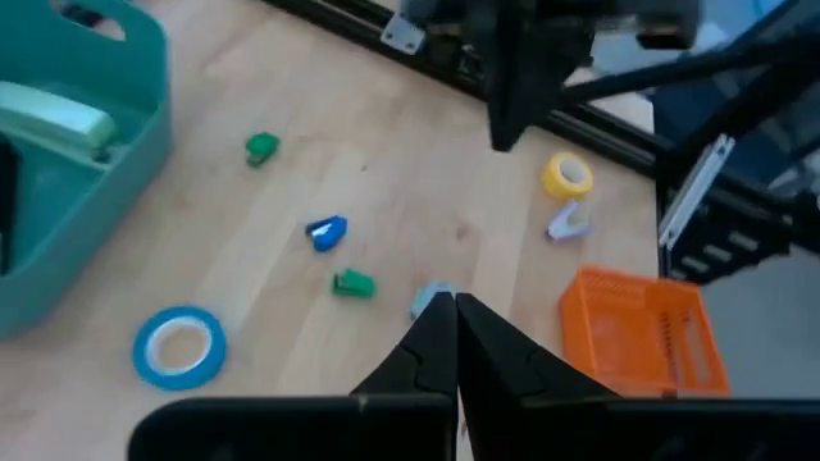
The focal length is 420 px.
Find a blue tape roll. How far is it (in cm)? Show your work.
Location: (181, 378)
Edge pixels: (179, 306), (179, 389)
Size in the image = 389 − 306 = 83 px
Physical size ≈ 6.2 cm
Distance from the camera = focal length × physical size / size in the image = 420 × 6.2 / 83 = 31.4 cm
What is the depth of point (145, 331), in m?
0.308
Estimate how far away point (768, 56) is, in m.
0.452
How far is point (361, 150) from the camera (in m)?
0.476
